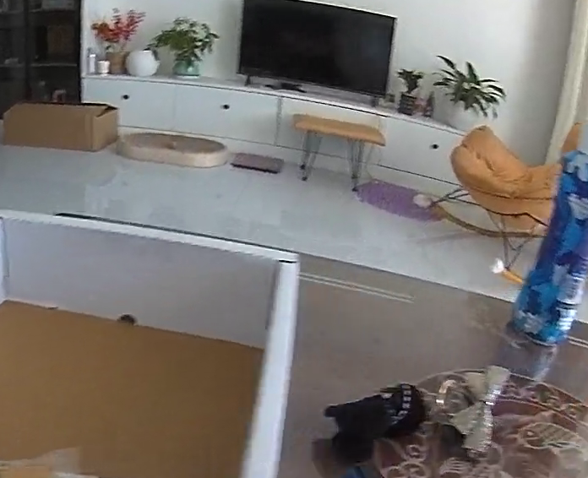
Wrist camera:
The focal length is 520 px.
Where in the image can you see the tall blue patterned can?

column 568, row 244

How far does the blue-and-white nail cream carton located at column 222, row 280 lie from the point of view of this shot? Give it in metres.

I don't see any blue-and-white nail cream carton in this image.

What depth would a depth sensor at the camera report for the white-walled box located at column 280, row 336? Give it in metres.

Approx. 0.35 metres

